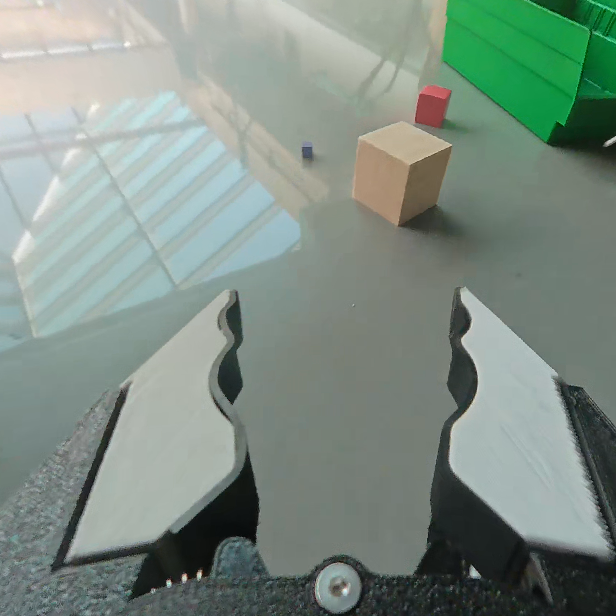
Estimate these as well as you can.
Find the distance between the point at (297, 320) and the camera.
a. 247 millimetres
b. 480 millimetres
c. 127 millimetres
a. 247 millimetres
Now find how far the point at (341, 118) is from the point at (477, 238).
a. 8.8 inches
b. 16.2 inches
a. 8.8 inches
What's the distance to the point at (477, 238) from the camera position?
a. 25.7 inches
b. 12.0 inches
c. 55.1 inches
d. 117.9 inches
b. 12.0 inches
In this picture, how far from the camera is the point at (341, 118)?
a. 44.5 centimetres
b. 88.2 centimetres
a. 44.5 centimetres
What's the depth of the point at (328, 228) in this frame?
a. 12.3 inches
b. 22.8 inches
a. 12.3 inches
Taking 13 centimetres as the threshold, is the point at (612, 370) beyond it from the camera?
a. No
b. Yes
b. Yes
